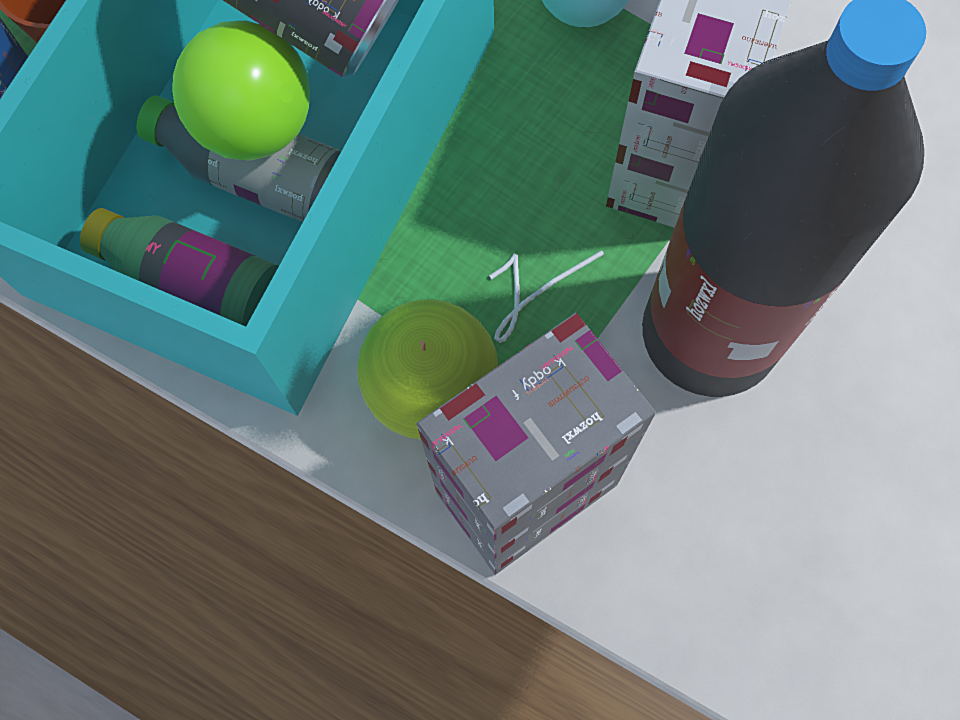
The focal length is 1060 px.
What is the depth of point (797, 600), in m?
0.613
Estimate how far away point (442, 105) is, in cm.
68.4
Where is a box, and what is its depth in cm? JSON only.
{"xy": [534, 441], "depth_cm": 47.3}
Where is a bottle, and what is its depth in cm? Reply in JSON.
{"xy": [787, 199], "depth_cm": 42.4}
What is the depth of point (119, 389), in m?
1.548
